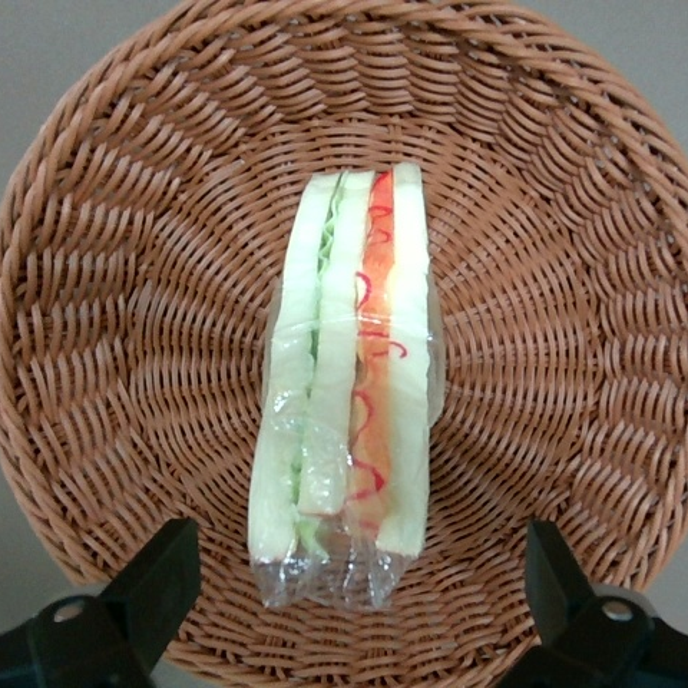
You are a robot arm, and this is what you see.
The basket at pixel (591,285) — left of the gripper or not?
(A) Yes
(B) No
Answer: B
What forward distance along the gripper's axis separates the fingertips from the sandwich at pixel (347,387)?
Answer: 0.009m.
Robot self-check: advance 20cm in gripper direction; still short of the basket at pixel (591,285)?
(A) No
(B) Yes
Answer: A
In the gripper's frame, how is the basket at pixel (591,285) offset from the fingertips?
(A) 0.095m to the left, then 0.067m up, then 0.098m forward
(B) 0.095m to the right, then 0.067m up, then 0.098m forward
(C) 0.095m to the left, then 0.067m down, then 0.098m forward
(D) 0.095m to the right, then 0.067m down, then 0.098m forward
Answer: B
